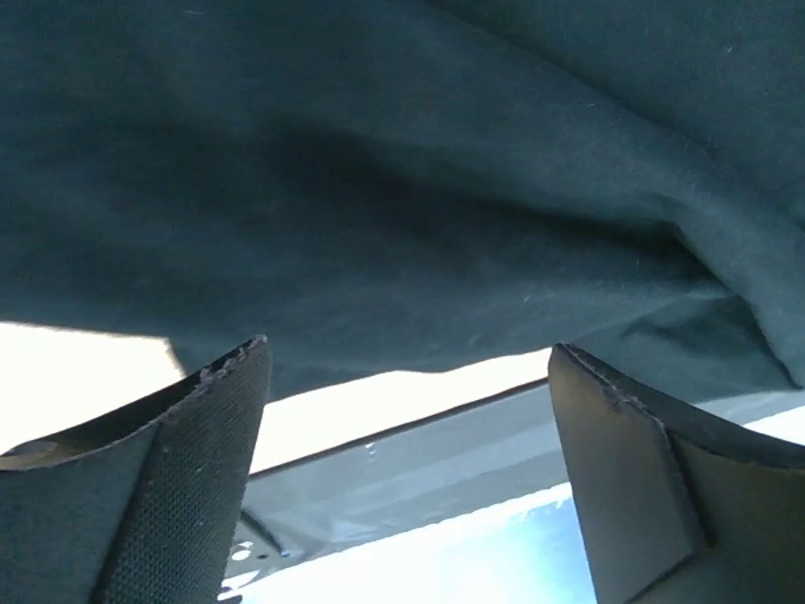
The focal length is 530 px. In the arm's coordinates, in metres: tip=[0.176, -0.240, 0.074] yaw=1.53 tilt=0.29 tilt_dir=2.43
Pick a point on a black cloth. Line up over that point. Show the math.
Black cloth: pixel (431, 167)
Spot straight below the gripper: (389, 255)
Offset right in the picture ≈ 0.017 m
Offset up in the picture ≈ 0.028 m
Picture right, in the arm's axes = (cos(yaw), sin(yaw)) = (cos(1.53), sin(1.53)) = (0.041, 0.999)
Picture up, in the arm's axes = (-sin(yaw), cos(yaw)) = (-0.999, 0.041)
Move = offset right × picture right + offset up × picture up = 0.017 × (0.041, 0.999) + 0.028 × (-0.999, 0.041) = (-0.027, 0.018) m
Target = tip + move = (0.176, -0.240) + (-0.027, 0.018) = (0.149, -0.222) m
Distance to move = √((-0.027)² + 0.018²) = 0.032 m
Lined up to begin with (within 0.02 m)? 0.032 ≥ 0.02, so no
